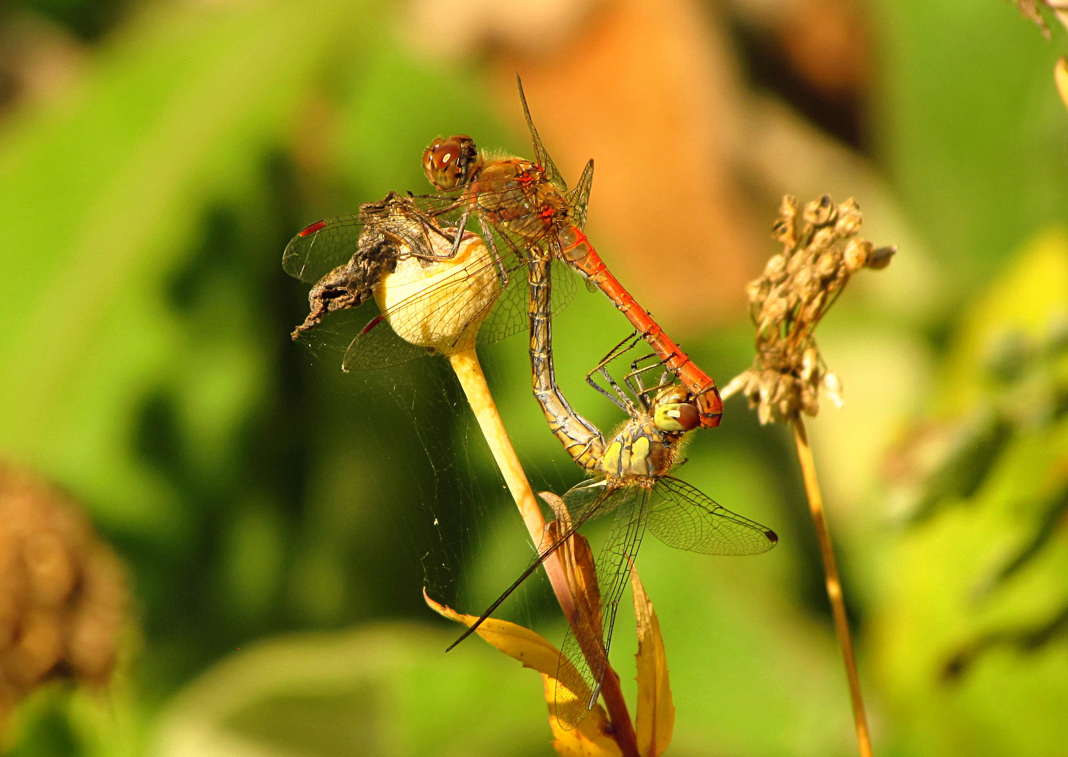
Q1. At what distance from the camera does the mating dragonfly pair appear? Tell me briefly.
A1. In this image, the depth of the mating dragonfly pair is roughly 5.8in.

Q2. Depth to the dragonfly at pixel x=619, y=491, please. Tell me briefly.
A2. The dragonfly at pixel x=619, y=491 lies at roughly 6.1in from the camera.

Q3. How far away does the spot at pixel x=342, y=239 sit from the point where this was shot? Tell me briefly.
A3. The distance from the camera to the spot at pixel x=342, y=239 is 5.8in.

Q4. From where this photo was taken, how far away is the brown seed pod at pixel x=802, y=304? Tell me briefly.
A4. Measured from the camera, the brown seed pod at pixel x=802, y=304 is 5.7in away.

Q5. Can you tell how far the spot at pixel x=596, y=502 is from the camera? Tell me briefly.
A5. The distance between the lens and the spot at pixel x=596, y=502 is 5.9in.

